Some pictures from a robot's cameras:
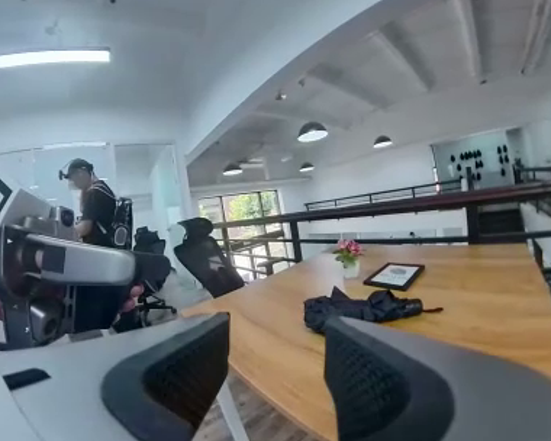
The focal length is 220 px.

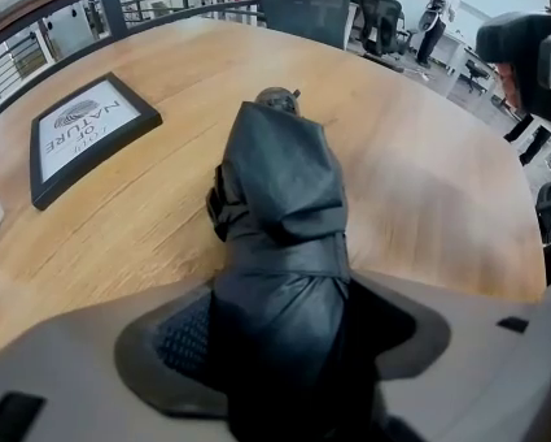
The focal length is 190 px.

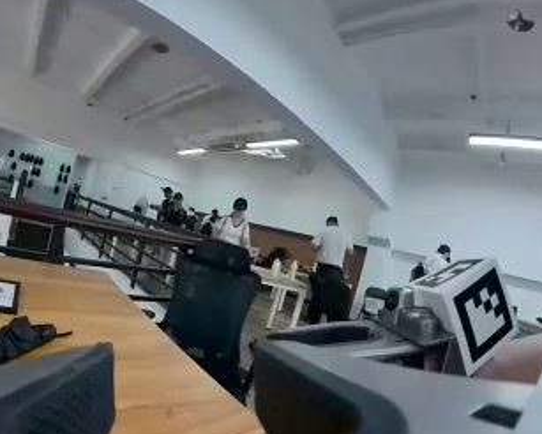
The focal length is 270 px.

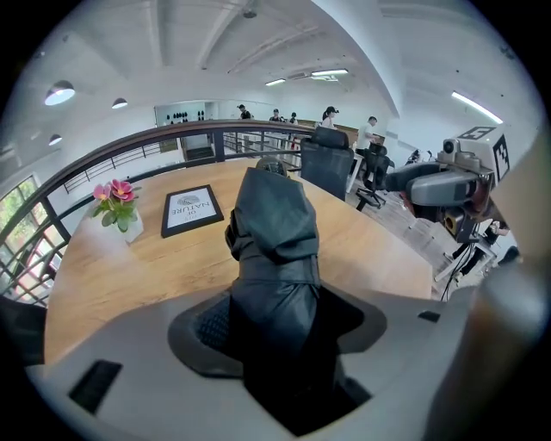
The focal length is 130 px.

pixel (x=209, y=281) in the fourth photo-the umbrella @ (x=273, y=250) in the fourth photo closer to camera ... umbrella @ (x=273, y=250) in the fourth photo
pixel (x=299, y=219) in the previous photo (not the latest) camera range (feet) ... 18.4
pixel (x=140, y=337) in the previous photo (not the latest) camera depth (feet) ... 2.0
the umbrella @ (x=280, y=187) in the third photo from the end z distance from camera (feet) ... 0.3
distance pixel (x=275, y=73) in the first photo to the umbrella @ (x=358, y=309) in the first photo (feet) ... 6.0
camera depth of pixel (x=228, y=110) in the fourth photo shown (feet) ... 14.2
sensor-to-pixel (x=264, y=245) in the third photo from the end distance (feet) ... 0.3
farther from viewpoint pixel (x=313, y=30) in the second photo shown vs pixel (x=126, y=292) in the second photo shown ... pixel (x=313, y=30) in the second photo shown
